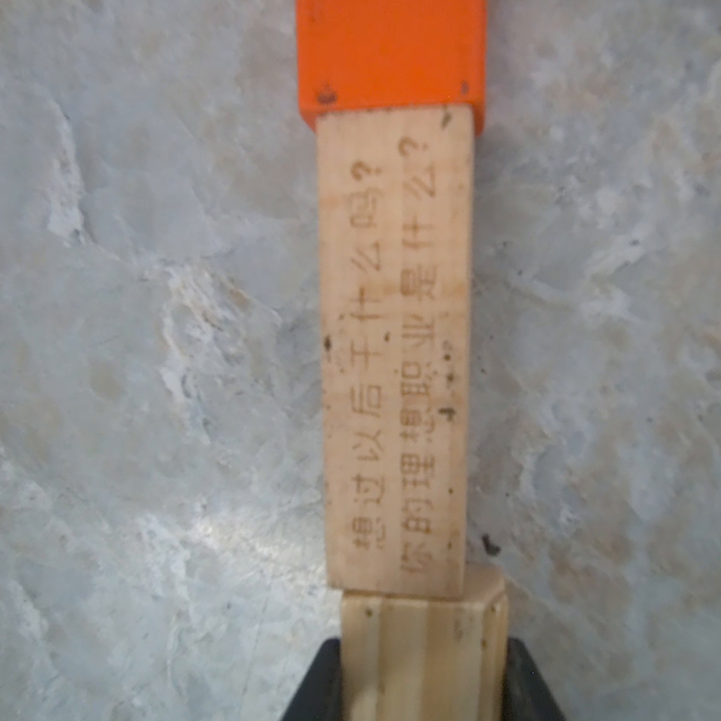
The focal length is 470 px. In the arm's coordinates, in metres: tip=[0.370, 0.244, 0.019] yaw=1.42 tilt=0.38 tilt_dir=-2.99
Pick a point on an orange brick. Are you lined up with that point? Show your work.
Orange brick: pixel (388, 43)
Spot straight below the gripper: (430, 665)
Offset right in the picture ≈ -0.007 m
Offset up in the picture ≈ 0.103 m
Picture right, in the arm's axes = (cos(yaw), sin(yaw)) = (cos(1.42), sin(1.42)) = (0.150, 0.989)
Picture up, in the arm's axes = (-sin(yaw), cos(yaw)) = (-0.989, 0.150)
Move = offset right × picture right + offset up × picture up = -0.007 × (0.150, 0.989) + 0.103 × (-0.989, 0.150) = (-0.103, 0.009) m
Goal = tip + move = (0.370, 0.244) + (-0.103, 0.009) = (0.267, 0.253) m
Length of the move = √((-0.103)² + 0.009²) = 0.103 m
Lined up (within 0.02 m)? 0.103 ≥ 0.02, so no
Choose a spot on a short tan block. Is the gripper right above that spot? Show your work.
Short tan block: pixel (425, 677)
Spot straight below the gripper: (430, 665)
Offset right in the picture ≈ 0.000 m
Offset up in the picture ≈ 0.005 m (as if seen from straight overhead; perspective puts the point's pixel below the landing spot)
Picture right, in the arm's axes = (cos(yaw), sin(yaw)) = (cos(1.42), sin(1.42)) = (0.150, 0.989)
Picture up, in the arm's axes = (-sin(yaw), cos(yaw)) = (-0.989, 0.150)
Move = offset right × picture right + offset up × picture up = 0.000 × (0.150, 0.989) + 0.005 × (-0.989, 0.150) = (-0.005, 0.001) m
Goal = tip + move = (0.370, 0.244) + (-0.005, 0.001) = (0.365, 0.245) m
Length of the move = √((-0.005)² + 0.001²) = 0.005 m
Lined up (within 0.02 m)? 0.005 < 0.02, so yes
